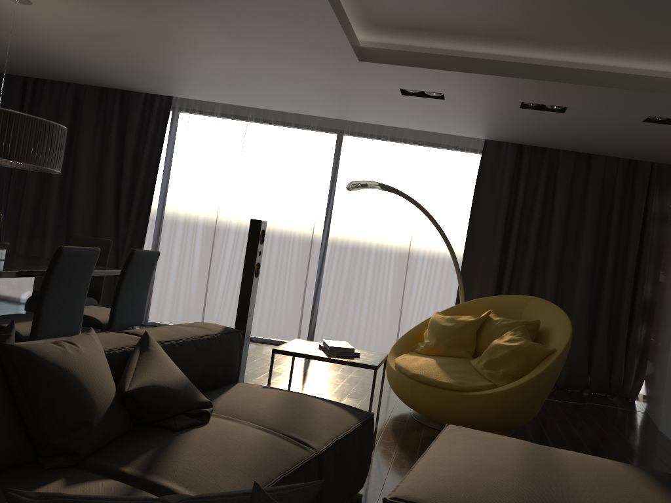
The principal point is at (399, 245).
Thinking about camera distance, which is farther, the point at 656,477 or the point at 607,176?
the point at 607,176

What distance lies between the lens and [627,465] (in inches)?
99.9

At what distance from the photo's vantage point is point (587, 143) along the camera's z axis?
5525mm

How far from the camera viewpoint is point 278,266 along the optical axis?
255 inches

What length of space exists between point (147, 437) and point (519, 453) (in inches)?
55.9

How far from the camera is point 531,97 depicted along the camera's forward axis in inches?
171

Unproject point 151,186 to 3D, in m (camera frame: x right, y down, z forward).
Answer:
(-2.74, -0.65, 6.38)

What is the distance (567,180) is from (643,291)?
1.39 m

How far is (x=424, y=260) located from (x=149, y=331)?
159 inches

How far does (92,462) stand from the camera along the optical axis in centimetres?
171

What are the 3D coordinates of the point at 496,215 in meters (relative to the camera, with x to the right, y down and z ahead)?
(1.03, -0.32, 6.07)

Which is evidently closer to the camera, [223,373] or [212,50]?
[223,373]

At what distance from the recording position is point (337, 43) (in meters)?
3.79

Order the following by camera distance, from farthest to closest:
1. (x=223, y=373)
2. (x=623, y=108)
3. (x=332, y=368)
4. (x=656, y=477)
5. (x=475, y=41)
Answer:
(x=332, y=368) → (x=623, y=108) → (x=475, y=41) → (x=223, y=373) → (x=656, y=477)

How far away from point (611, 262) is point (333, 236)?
9.85ft

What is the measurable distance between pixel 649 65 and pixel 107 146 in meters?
5.43

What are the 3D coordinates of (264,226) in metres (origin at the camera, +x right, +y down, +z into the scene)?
(-0.82, -0.12, 3.50)

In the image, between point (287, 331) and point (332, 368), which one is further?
point (287, 331)

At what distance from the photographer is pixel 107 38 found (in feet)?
14.4

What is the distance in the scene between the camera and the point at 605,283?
19.8ft

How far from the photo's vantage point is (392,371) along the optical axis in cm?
437

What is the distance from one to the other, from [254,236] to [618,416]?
150 inches

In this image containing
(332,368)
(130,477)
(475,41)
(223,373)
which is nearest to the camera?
(130,477)
